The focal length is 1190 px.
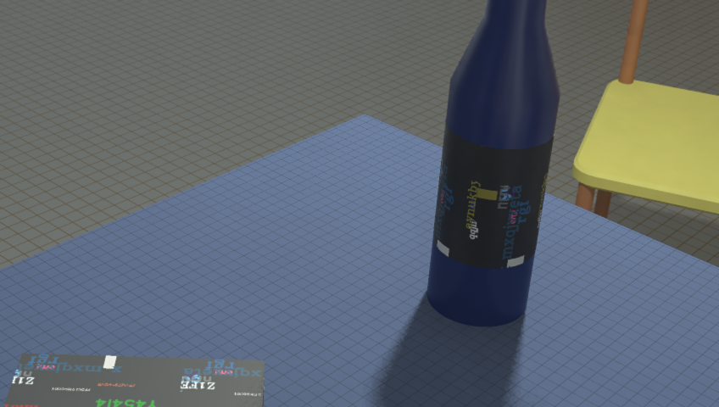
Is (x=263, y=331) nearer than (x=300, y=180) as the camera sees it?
Yes

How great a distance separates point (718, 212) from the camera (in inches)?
72.45

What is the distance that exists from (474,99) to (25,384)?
267 millimetres

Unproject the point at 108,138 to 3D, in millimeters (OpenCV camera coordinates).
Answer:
(-607, -157, 2886)

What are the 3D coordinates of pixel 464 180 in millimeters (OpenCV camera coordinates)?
(57, -13, 647)

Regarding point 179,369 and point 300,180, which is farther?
point 300,180

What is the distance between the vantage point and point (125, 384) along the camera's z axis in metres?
0.575

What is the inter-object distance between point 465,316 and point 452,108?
0.125 metres

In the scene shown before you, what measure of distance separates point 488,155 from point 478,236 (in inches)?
1.97

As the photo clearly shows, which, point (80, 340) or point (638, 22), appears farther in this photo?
point (638, 22)

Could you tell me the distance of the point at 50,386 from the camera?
0.570m

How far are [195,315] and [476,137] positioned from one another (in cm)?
19.0

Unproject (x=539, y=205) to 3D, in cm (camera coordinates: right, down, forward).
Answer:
(10.0, 0.1, 66.3)

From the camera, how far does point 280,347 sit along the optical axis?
657mm

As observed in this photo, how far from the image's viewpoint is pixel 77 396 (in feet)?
1.853

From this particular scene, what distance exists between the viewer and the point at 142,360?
0.592 metres

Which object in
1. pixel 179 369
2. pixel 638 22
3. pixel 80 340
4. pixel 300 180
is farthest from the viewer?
pixel 638 22

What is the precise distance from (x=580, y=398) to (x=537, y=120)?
15.0cm

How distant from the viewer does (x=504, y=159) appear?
0.633 m

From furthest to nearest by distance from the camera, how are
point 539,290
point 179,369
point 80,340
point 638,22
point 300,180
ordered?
point 638,22 → point 300,180 → point 539,290 → point 80,340 → point 179,369

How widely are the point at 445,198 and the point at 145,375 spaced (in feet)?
0.636

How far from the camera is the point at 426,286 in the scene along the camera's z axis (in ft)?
2.363

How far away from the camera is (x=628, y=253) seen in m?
0.770
